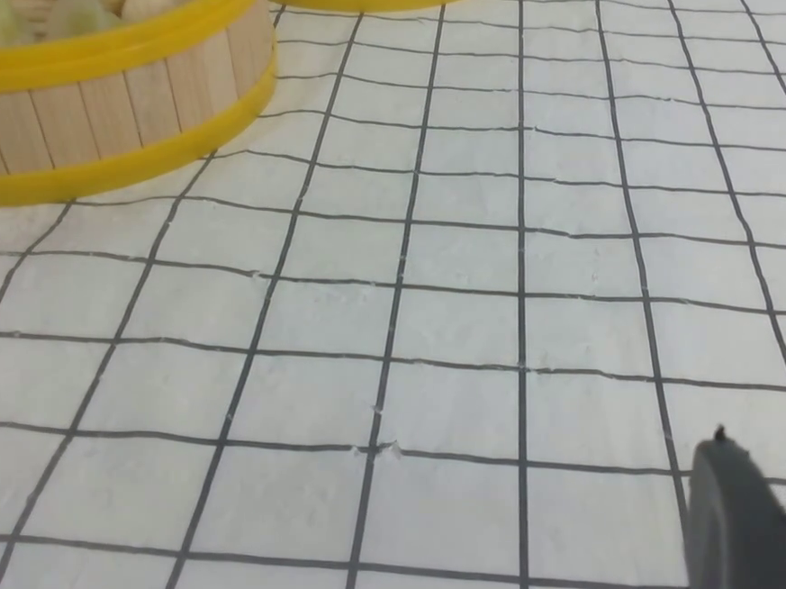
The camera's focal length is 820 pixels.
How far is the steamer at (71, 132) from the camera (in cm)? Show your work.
Physical size ≈ 6.5 cm
Opposite edges: (53, 41), (84, 195)
Size in the image = √((84 - 53)² + (195 - 41)²) = 157 px
Distance from the camera = focal length × physical size / size in the image = 820 × 6.5 / 157 = 33.9 cm
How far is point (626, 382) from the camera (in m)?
0.28
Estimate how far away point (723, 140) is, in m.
0.40
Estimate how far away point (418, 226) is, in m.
0.34
